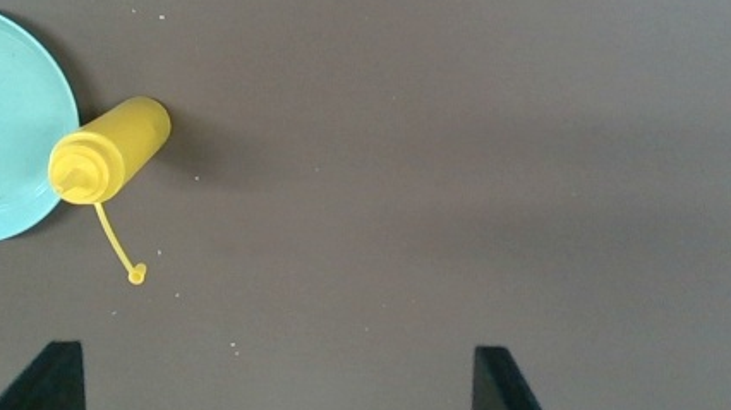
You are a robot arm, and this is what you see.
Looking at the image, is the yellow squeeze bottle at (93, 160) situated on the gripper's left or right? Confirmed: left.
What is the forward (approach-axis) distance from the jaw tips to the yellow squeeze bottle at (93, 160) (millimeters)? Approx. 243 mm.
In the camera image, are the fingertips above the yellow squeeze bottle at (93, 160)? No.
